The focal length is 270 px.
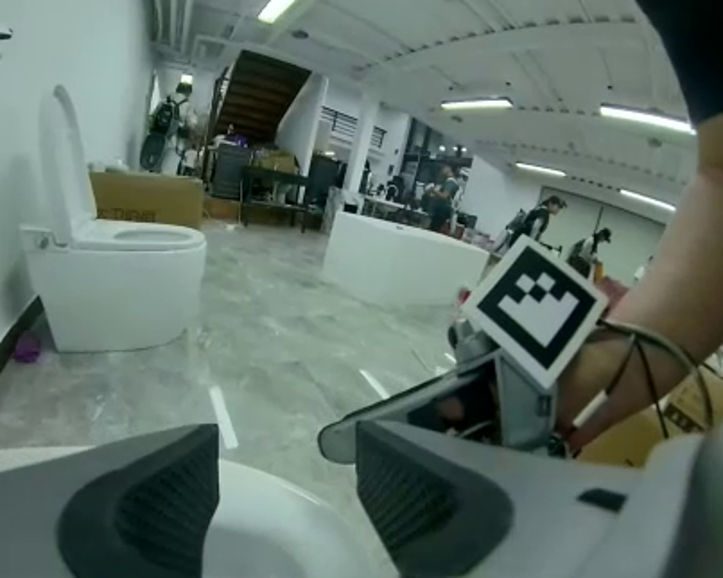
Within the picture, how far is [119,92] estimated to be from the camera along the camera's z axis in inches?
59.51

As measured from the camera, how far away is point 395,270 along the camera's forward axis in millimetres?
2084

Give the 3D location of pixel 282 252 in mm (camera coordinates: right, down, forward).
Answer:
(-827, -398, 2758)

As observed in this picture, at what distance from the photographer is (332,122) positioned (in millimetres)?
4868

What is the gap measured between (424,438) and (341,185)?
5210mm

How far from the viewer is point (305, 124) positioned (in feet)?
14.297

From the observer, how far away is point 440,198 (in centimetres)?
536.3

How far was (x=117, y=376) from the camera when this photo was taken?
661mm

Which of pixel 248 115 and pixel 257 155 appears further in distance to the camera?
pixel 248 115

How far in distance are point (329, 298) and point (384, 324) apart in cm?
43.8

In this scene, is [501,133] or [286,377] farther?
[501,133]

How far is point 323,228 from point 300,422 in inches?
160.44

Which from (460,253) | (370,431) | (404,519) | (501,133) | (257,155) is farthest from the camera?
(501,133)

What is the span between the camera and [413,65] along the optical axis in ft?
10.655

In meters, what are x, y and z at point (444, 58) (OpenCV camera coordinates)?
(1.283, -3.031, 3.039)

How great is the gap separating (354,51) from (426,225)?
337.2cm

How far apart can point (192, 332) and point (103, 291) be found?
467 millimetres

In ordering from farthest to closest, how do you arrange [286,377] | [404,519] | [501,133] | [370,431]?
[501,133] > [286,377] > [370,431] > [404,519]

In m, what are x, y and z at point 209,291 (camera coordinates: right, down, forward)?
(-0.922, 0.018, 1.460)

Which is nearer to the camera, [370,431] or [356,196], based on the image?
[370,431]

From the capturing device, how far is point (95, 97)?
1.036 meters

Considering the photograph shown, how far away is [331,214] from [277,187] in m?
1.045

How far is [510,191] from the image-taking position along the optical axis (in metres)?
6.016
